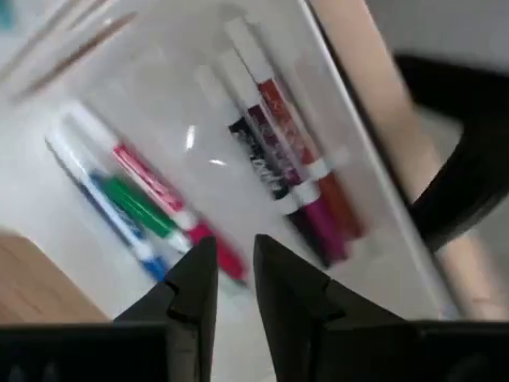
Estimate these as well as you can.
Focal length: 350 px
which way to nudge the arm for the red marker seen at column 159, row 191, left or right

left

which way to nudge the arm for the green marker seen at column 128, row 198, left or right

left

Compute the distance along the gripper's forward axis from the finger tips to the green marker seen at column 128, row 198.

roughly 8.7 cm

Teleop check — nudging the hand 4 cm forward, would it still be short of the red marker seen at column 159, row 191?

yes

